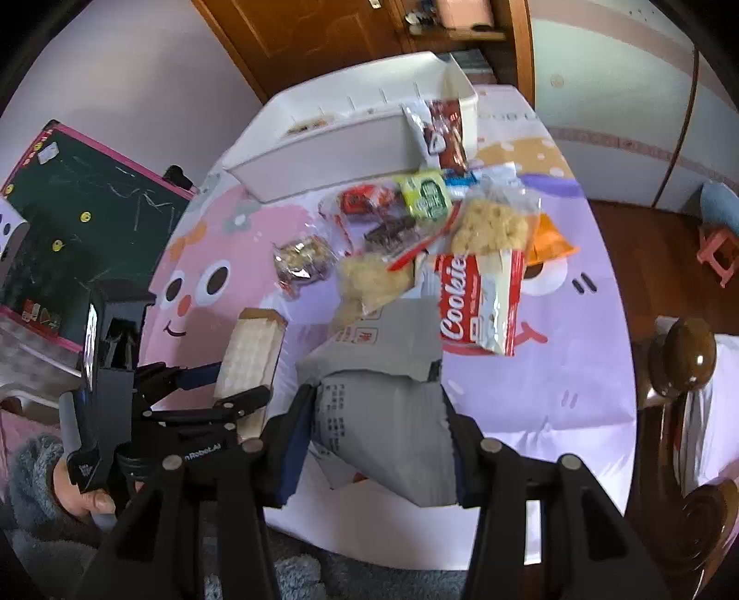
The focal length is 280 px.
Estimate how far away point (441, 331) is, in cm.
18.8
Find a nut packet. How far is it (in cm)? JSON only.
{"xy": [303, 263], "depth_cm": 24.6}
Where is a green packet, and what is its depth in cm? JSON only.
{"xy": [425, 194], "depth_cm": 23.3}
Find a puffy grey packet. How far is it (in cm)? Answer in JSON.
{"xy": [384, 369], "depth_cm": 10.5}
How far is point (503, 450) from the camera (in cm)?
7.2
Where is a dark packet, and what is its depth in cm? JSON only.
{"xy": [444, 134], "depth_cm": 21.2}
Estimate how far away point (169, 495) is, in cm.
5.0
